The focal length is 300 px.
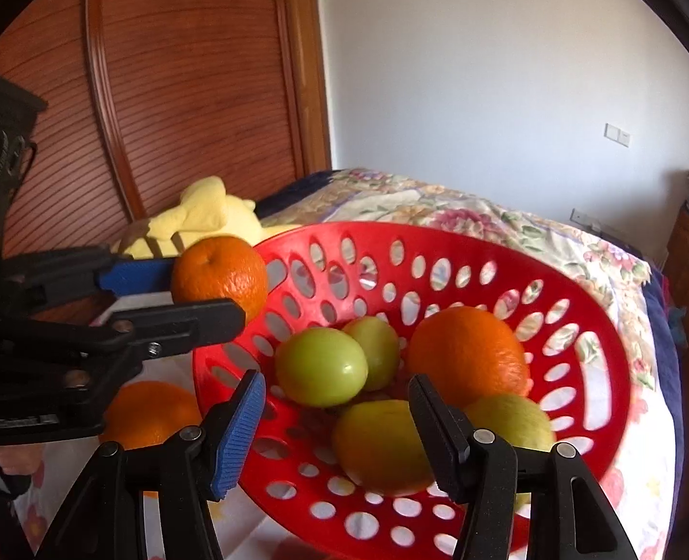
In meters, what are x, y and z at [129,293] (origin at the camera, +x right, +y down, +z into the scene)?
(-0.107, 0.005, 0.120)

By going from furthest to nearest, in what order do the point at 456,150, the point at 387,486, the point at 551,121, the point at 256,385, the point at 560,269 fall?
1. the point at 456,150
2. the point at 551,121
3. the point at 560,269
4. the point at 387,486
5. the point at 256,385

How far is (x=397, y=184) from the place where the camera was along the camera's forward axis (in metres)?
1.16

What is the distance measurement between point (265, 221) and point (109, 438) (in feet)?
2.66

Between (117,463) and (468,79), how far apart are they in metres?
1.96

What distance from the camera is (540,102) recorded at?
118.2 centimetres

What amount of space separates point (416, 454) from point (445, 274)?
0.16 metres

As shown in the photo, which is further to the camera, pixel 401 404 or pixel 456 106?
pixel 456 106

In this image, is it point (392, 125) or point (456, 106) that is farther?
point (392, 125)

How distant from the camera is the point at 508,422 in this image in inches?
3.81

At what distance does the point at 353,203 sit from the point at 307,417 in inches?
36.23

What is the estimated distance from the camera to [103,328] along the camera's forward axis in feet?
0.23

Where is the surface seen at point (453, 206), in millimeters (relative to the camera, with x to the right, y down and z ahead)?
(409, -279, 1040)

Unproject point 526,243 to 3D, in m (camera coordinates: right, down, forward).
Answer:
(0.607, -0.129, 0.854)

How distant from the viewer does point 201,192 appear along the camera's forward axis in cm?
59.9

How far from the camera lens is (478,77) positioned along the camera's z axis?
1304 mm

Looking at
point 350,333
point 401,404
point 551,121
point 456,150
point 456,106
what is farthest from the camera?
point 456,150

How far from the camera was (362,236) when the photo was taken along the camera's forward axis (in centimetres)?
23.8

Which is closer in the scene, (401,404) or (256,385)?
(256,385)

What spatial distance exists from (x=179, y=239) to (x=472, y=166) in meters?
1.74

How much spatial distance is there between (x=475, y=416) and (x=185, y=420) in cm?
15.7

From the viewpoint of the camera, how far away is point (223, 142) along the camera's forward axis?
834mm

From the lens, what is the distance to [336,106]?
6.329ft
